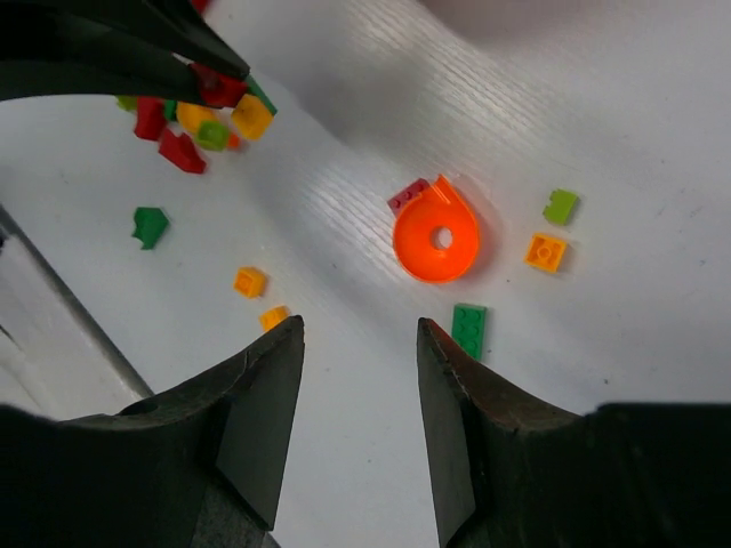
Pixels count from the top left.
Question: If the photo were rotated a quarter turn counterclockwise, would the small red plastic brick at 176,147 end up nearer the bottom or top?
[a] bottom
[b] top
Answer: a

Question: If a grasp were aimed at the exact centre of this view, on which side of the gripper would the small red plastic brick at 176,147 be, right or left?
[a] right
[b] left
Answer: b

